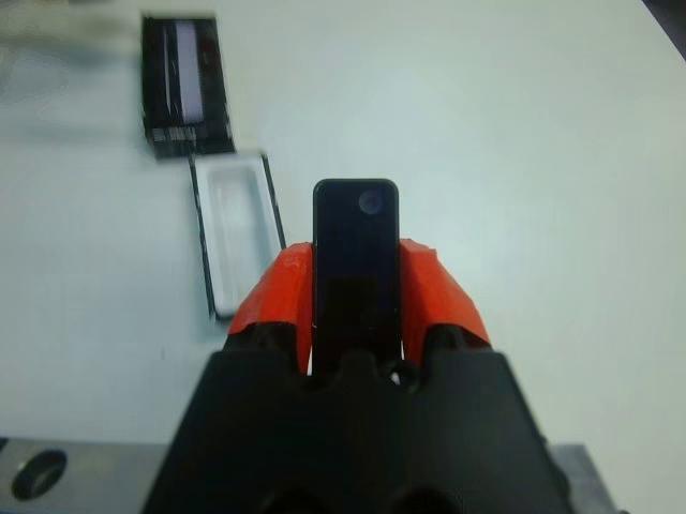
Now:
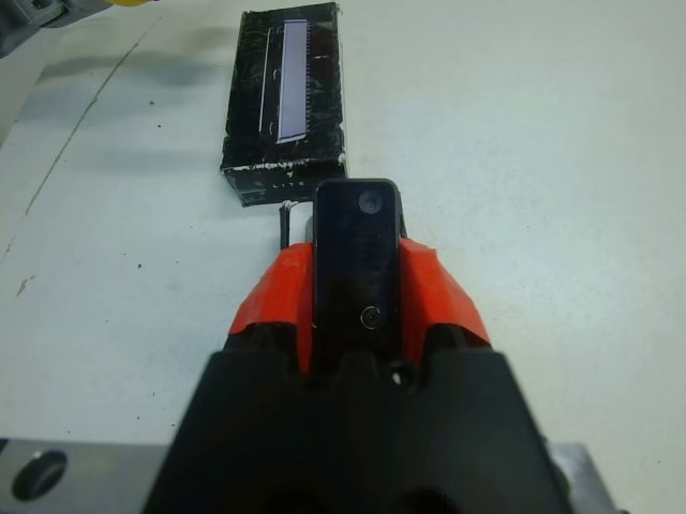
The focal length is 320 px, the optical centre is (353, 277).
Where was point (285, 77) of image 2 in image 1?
[182, 71]
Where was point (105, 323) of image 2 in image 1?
[61, 248]
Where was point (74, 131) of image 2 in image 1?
out of view
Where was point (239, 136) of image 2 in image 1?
[153, 113]
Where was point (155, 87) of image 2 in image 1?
[65, 68]
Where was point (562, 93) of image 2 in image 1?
[373, 93]
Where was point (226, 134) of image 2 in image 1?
[143, 111]
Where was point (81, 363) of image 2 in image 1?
[48, 275]
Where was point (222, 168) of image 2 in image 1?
[143, 135]
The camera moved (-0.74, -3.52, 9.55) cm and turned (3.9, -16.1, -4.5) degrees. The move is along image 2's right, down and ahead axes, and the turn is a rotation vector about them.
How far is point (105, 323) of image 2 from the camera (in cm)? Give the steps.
In image 1: (61, 248)
Lens distortion: small
With the camera's turn undone = (61, 248) rotated by (-3.9, 16.1, 4.5) degrees = (198, 258)
Shift in x = 198 − 105 = 93 px
Pixels from centre = 198 − 353 = -155 px
Depth = (focal length × move right − pixels from centre × move ahead) / shift = (320 × (-0.74) − (-155) × 9.55) / 93 = (-236.8 − (-1480.25)) / 93 = 1243.45 / 93 = 13.4 cm
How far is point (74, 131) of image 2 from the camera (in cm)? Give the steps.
In image 1: out of view, so can't triangulate
Depth ≈ 19.1 cm
